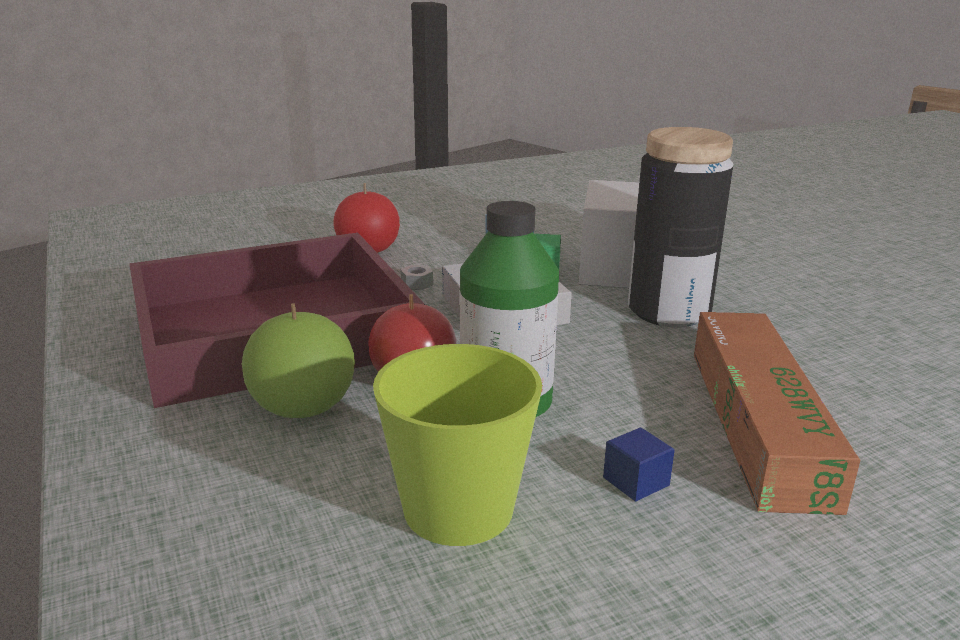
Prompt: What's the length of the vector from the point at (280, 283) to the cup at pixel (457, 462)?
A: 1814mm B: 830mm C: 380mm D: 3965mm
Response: C

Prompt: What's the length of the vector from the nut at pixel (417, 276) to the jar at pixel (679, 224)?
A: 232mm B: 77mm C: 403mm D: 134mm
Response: A

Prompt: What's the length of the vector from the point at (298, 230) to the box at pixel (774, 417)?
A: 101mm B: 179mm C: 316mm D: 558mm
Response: D

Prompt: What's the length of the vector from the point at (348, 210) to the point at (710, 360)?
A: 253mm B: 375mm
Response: B

